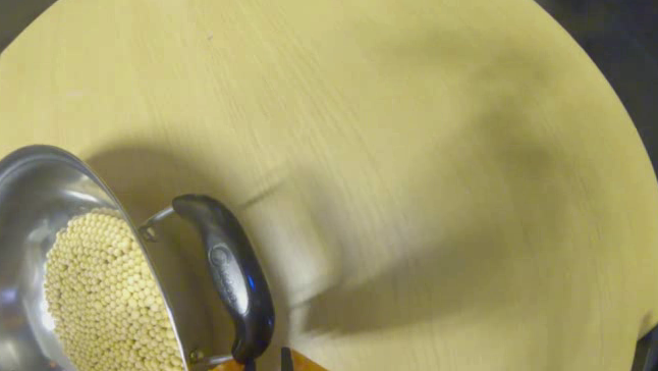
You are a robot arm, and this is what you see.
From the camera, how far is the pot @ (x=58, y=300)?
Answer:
0.194 m
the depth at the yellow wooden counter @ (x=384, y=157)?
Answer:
0.190 m
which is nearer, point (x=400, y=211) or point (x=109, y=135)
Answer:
point (x=400, y=211)
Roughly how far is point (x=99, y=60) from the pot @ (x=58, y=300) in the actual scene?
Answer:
0.269 m
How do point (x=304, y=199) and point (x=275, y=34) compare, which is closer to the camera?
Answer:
point (x=304, y=199)
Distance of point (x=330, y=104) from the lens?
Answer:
0.202 m
